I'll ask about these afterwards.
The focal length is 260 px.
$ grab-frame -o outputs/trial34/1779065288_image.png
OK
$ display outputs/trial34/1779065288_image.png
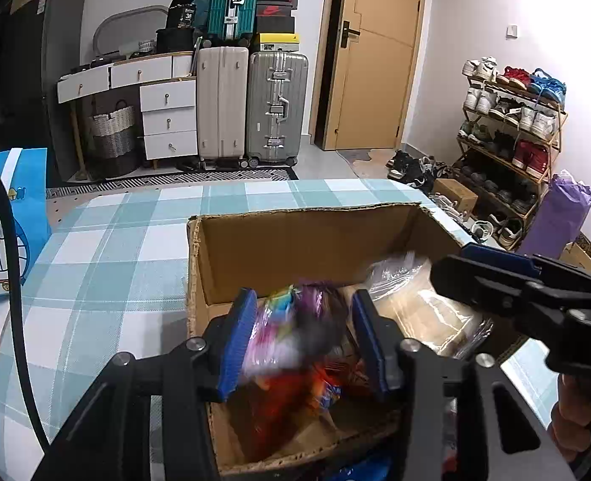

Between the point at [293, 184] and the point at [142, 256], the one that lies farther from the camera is the point at [293, 184].
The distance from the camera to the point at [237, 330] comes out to 0.3 ft.
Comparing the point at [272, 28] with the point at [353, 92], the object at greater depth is the point at [353, 92].
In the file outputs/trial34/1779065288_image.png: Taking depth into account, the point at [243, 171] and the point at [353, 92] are 4.0 ft apart.
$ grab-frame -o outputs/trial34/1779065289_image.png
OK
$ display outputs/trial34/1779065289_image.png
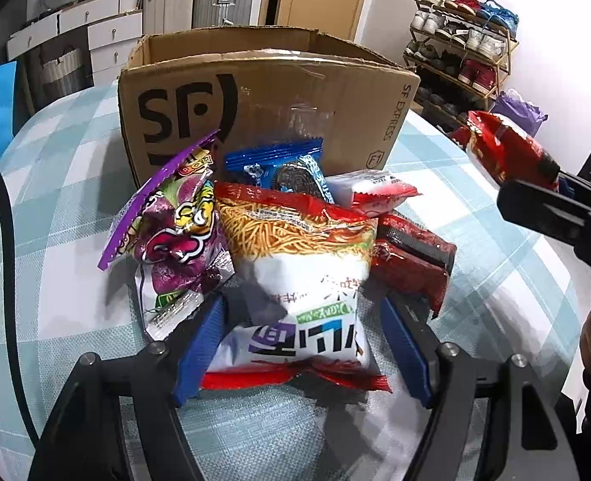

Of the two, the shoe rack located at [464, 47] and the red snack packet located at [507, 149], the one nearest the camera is the red snack packet.
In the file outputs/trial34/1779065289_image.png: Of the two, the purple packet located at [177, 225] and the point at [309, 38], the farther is the point at [309, 38].
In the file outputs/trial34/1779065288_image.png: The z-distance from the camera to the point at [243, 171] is 5.9 ft.
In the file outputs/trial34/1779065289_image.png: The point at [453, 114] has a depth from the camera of 4.9 ft.
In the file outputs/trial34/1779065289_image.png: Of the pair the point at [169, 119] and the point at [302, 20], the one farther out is the point at [302, 20].
